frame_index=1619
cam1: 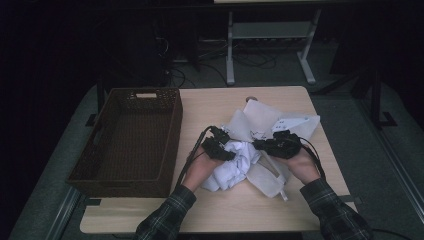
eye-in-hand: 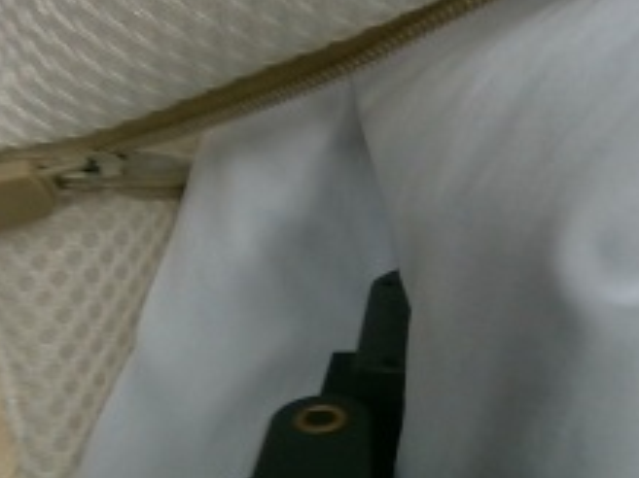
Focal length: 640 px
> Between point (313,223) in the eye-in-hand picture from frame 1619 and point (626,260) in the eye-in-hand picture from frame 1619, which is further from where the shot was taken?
Point (313,223) in the eye-in-hand picture from frame 1619.
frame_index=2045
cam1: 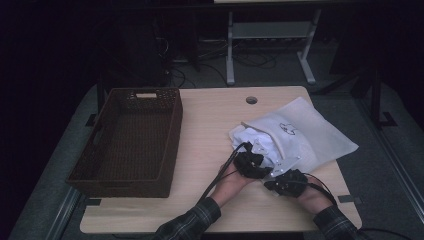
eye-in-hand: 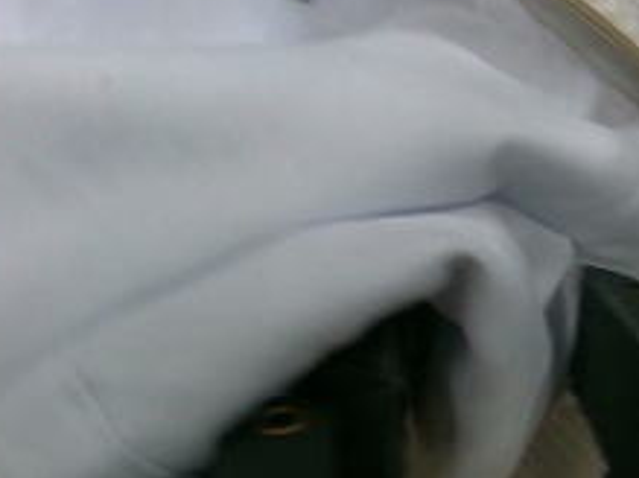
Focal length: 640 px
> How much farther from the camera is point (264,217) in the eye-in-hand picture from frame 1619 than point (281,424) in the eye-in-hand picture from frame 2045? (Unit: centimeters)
4.3 cm.
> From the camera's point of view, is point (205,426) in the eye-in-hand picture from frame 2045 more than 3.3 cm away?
Yes.
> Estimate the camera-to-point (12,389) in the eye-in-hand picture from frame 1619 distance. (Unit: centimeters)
13.6 cm.
